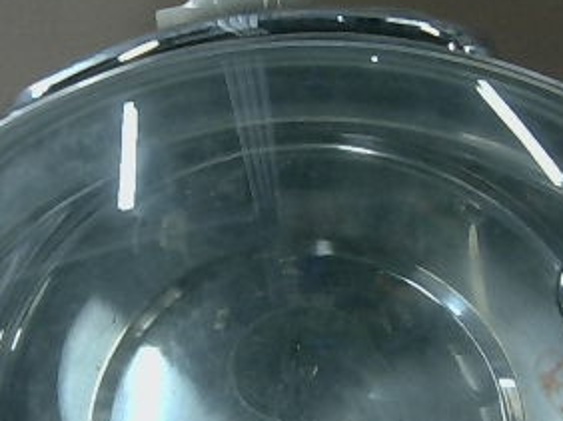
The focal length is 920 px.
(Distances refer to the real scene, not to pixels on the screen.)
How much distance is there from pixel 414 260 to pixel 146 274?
78 mm

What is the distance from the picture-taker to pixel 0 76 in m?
0.314

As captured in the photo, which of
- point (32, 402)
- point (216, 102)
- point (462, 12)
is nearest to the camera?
point (216, 102)

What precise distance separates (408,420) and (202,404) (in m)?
0.064

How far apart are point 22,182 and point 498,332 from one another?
14.8cm

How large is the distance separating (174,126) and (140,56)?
1.6 cm

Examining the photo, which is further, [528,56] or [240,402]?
[528,56]

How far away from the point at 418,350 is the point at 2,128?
14.8cm

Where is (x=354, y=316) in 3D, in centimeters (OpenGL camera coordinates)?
(2.2, -3.2, -27.9)

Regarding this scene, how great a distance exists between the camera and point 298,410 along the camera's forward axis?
28.5 cm

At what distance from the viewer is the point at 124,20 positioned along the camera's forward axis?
0.311m

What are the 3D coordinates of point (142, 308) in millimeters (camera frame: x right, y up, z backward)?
(-41, -29, -272)

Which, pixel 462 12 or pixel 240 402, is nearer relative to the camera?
pixel 240 402

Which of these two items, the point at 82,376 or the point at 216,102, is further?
the point at 82,376

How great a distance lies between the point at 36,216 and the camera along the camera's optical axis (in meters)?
0.199

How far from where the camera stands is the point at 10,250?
20.6 centimetres

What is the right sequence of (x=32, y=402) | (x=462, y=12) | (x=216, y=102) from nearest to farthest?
(x=216, y=102) → (x=32, y=402) → (x=462, y=12)

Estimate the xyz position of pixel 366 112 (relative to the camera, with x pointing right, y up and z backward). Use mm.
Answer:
(18, 20, -193)

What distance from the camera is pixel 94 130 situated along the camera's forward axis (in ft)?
0.620

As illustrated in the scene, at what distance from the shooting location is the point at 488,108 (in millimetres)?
189

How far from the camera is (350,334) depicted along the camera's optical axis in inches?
11.08

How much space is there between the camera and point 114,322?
0.887 feet
